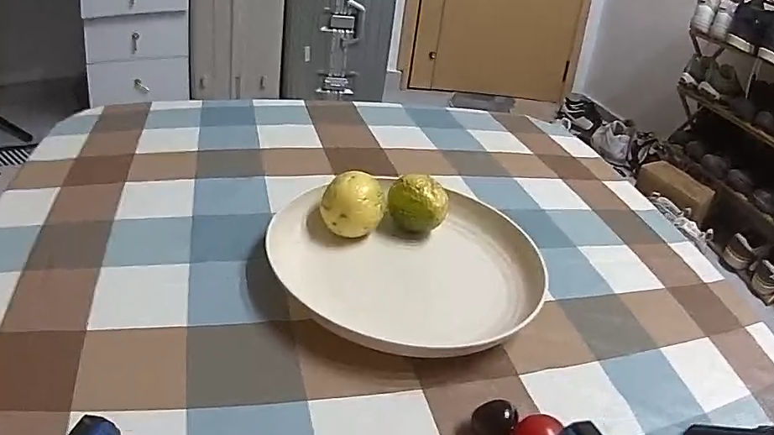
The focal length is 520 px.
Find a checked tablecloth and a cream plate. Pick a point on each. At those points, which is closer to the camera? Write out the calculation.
Checked tablecloth: at (216, 350), depth: about 33.9 cm
Cream plate: at (417, 300), depth: about 39.5 cm
Comparison: 33.9 < 39.5
Answer: checked tablecloth
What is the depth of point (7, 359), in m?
0.308
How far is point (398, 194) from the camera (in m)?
0.451
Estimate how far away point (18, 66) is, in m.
2.080
